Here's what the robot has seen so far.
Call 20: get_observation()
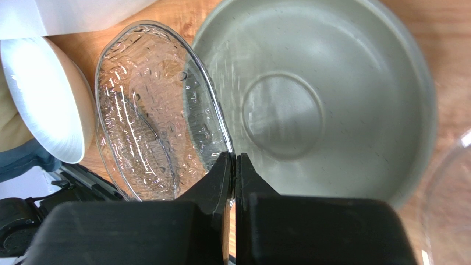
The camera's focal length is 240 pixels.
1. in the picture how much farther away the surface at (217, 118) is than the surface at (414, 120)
2.1 in.
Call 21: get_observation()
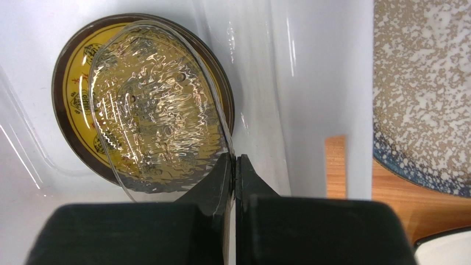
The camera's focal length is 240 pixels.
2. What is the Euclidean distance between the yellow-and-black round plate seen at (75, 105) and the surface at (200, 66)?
About 4.6 in, straight-line.
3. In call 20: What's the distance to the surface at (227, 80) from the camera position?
Roughly 6.2 in from the viewpoint.
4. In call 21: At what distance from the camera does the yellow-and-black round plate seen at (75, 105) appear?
Looks like 7.9 in.
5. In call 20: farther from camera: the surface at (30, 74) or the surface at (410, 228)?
Farther: the surface at (30, 74)
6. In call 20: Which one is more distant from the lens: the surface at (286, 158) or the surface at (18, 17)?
My answer is the surface at (18, 17).
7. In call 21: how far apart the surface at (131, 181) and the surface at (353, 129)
Around 8.0 in, point to point.
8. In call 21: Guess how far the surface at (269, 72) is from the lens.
7.8 in or so.
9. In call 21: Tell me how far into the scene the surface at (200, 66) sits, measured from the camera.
That's 6.8 in.
